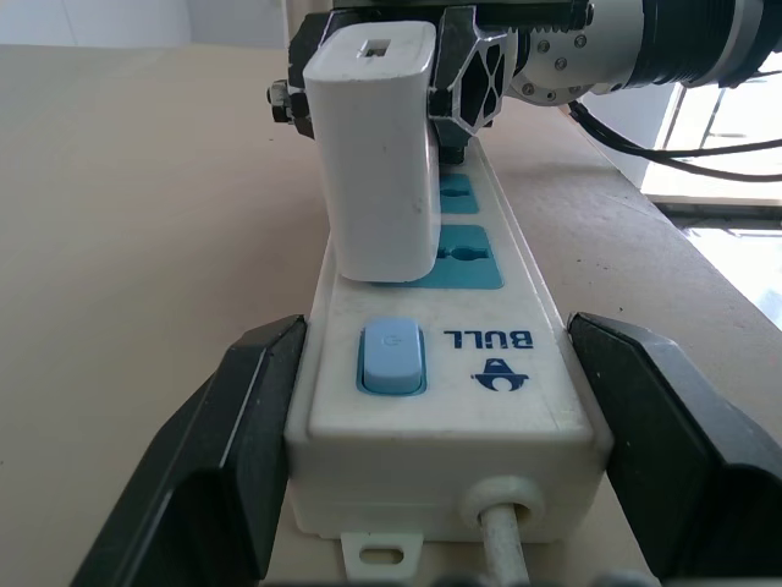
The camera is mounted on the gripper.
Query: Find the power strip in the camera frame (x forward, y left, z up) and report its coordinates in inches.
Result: (3.4, 0.0, -1.2)
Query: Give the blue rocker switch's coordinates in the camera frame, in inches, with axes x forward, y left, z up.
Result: (3.6, 0.0, -0.5)
